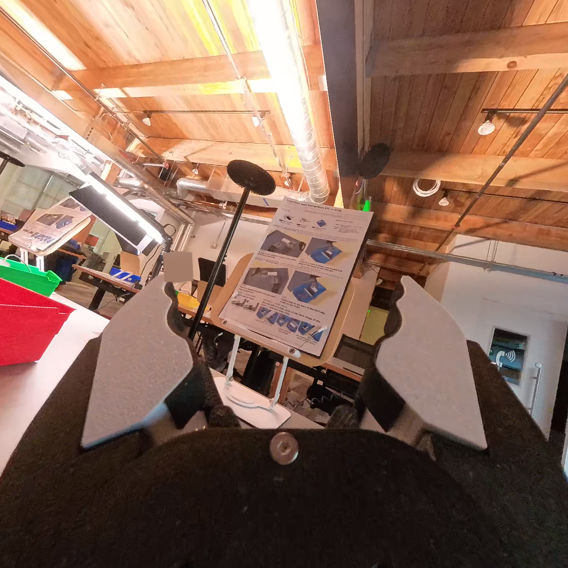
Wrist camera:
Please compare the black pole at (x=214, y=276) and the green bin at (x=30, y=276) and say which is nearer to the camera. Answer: the green bin
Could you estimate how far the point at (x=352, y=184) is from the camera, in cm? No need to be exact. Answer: 283cm
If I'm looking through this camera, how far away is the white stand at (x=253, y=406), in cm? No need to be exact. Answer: 55cm
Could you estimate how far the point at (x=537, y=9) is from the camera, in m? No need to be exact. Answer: 1.60m
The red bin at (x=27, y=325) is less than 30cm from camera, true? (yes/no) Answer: no
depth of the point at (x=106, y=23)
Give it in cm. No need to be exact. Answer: 275cm
